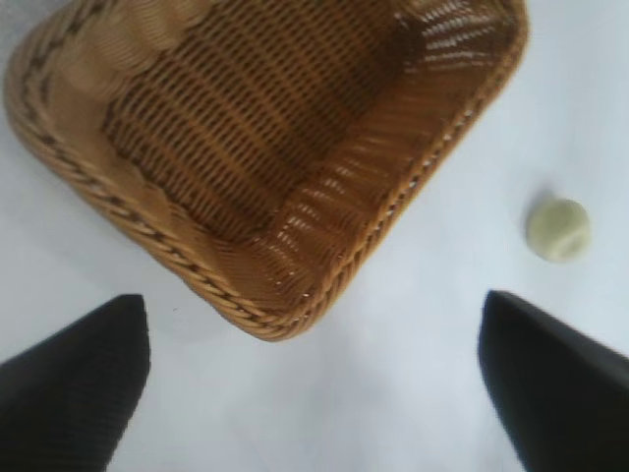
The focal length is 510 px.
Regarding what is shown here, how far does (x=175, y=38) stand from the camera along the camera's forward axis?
304 mm

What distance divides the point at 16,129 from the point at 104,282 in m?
0.130

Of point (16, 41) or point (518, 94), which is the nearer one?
point (16, 41)

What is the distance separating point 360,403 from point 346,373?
1.29 inches

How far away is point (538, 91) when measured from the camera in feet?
1.585

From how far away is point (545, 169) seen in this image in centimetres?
50.3

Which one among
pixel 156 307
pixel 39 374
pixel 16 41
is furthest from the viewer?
pixel 156 307

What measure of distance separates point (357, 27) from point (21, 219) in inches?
9.96

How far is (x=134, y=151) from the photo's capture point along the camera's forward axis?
0.986ft

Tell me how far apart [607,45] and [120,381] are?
1.887 feet

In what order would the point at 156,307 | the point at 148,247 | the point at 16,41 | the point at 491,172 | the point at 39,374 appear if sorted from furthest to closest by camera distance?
the point at 491,172 → the point at 156,307 → the point at 16,41 → the point at 148,247 → the point at 39,374

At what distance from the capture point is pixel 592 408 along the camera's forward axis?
8.0cm

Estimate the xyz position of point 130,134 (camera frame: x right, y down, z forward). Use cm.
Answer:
(-11.2, -5.2, 29.9)

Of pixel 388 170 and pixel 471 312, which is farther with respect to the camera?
pixel 471 312

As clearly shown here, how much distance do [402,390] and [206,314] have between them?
0.200 metres

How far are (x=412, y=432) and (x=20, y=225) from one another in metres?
0.359

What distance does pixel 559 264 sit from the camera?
53.0 centimetres

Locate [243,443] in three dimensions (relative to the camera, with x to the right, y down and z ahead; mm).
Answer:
(-57, 164, 377)

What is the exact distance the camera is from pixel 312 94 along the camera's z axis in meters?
0.357

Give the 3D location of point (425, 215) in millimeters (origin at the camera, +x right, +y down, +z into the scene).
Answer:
(90, -6, 438)

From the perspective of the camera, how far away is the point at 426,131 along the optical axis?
33.2 centimetres

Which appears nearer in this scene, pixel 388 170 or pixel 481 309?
pixel 388 170

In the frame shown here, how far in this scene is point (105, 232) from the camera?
0.310m
